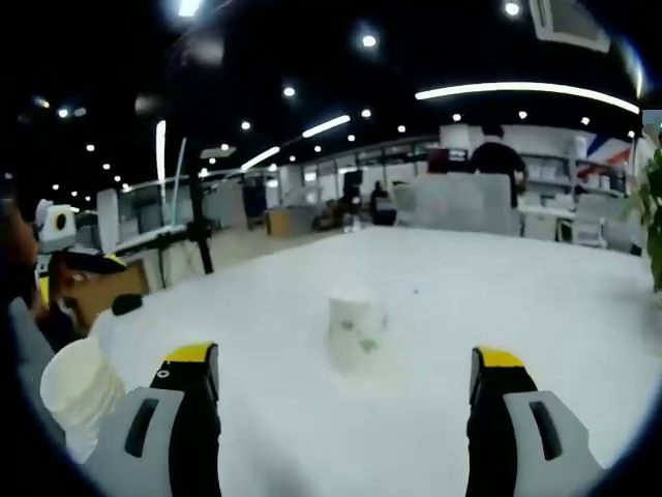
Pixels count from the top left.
Is the point at 433,167 more distant from the camera than 1000 mm? Write 1 for yes and 0 for no.

1

Looking at this photo, is the point at 404,165 farther from the camera than the point at 439,335? Write 1 for yes and 0 for no.

1

Need the farther of the point at 492,246 and the point at 340,362 from the camera.

the point at 492,246

Is the distance from the camera to the point at 457,362 smaller than the distance from the camera to the point at 344,167? Write 1 for yes and 0 for no.

1

